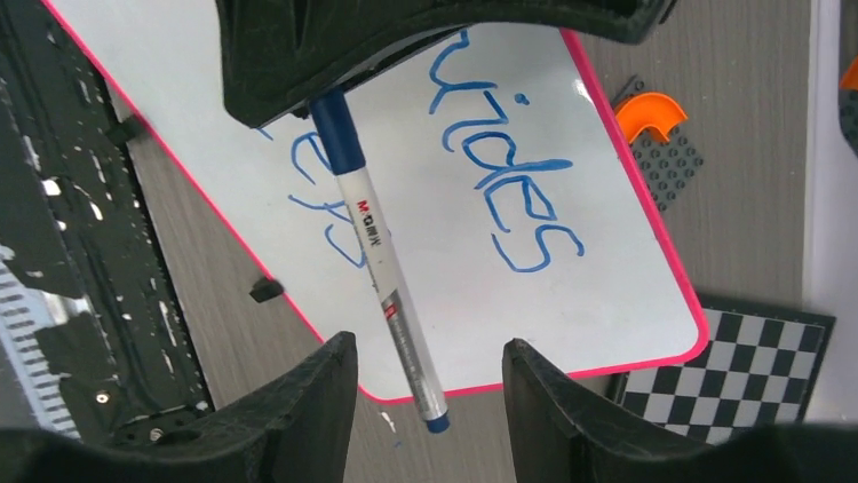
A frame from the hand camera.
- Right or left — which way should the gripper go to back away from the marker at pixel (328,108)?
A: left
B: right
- B
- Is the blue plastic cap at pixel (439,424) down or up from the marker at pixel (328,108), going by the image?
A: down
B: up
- A
